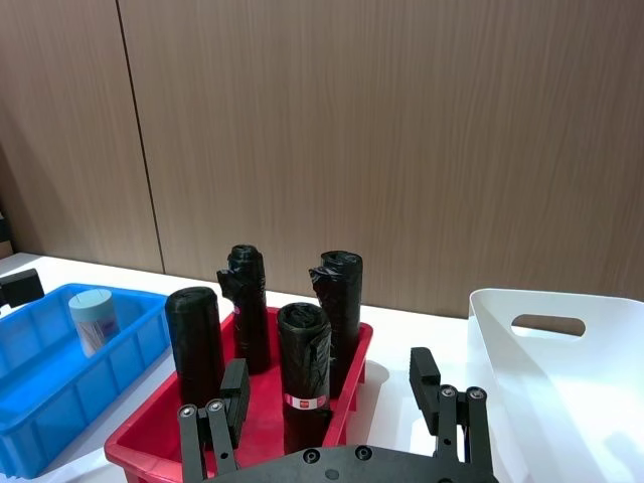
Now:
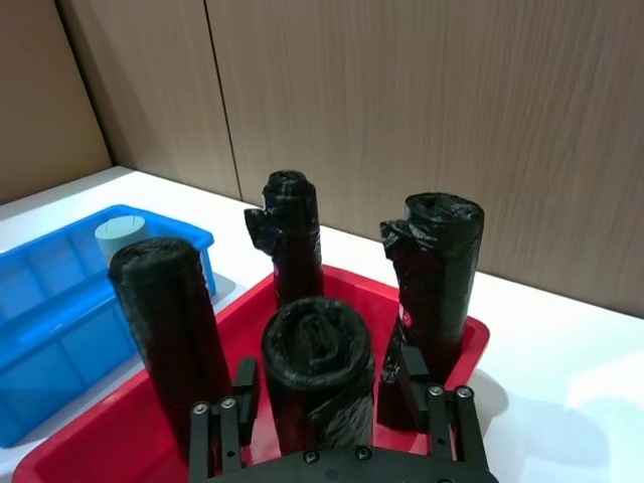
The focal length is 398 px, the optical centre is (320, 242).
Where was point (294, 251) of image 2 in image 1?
[251, 295]
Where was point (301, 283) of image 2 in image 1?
[255, 317]
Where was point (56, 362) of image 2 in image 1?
[71, 402]
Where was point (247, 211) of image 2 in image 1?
[218, 272]
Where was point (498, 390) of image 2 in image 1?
[382, 369]
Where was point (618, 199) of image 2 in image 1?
[429, 248]
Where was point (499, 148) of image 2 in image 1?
[362, 222]
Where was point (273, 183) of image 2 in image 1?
[235, 253]
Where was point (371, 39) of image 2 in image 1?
[275, 156]
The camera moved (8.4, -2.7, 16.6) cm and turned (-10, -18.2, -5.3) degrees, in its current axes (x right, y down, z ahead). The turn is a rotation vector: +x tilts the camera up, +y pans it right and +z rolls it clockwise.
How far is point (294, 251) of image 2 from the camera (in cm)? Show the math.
Same point in image 1: (251, 295)
Lens distortion: small
Without the rotation = (251, 295) rotated by (10, 18.2, 5.3) degrees = (377, 224)
Disparity in x = 377 - 294 = 83 px
Pixels from centre = 377 - 320 = 57 px
Depth = (focal length * move right - pixels from centre * move ahead) / disparity = (398 * 8.4 - 57 * 16.6) / 83 = (3343.2 - 946.2) / 83 = 2397 / 83 = 28.9 cm
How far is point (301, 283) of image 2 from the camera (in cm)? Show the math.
Same point in image 1: (255, 317)
Lens distortion: small
Without the rotation = (255, 317) rotated by (10, 18.2, 5.3) degrees = (379, 246)
Disparity in x = 379 - 301 = 78 px
Pixels from centre = 379 - 320 = 59 px
Depth = (focal length * move right - pixels from centre * move ahead) / disparity = (398 * 8.4 - 59 * 16.6) / 78 = (3343.2 - 979.4) / 78 = 2363.8 / 78 = 30.3 cm
